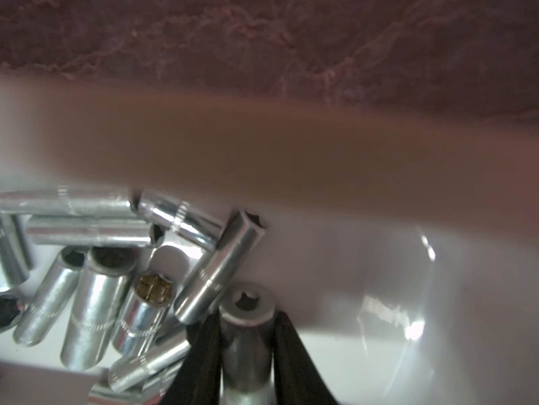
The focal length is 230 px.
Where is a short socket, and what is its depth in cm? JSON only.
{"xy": [148, 301], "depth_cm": 9.0}
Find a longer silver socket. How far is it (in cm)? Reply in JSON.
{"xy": [105, 277], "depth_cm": 8.0}
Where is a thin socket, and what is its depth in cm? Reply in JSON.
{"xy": [56, 290], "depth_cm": 8.9}
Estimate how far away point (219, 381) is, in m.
0.082
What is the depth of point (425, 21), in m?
0.066
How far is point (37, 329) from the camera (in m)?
0.095
